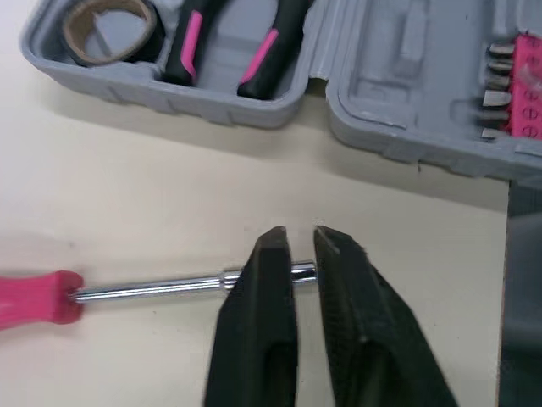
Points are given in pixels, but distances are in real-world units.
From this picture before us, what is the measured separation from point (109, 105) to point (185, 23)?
5.1 centimetres

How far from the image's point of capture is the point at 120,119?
0.489 ft

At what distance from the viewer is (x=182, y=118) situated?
0.148m

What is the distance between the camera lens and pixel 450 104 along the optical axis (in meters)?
0.136

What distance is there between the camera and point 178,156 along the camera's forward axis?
0.142m

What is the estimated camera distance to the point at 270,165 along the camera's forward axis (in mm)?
138

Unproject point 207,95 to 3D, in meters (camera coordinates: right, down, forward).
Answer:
(-0.024, -0.040, 0.125)

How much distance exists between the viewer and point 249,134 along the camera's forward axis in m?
0.143

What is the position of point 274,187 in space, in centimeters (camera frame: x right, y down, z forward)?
(0.1, -0.6, 13.5)

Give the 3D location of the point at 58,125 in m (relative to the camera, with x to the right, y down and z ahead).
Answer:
(-0.097, -0.035, 0.149)

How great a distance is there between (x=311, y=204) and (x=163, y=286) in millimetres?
63

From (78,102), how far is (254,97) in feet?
0.286

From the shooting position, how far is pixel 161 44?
148 millimetres

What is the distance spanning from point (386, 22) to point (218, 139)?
9.2 cm

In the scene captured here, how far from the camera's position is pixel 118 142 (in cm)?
14.5

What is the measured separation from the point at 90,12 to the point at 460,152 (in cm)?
16.4

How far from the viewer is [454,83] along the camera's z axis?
139 mm

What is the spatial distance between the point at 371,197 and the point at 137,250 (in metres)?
0.093
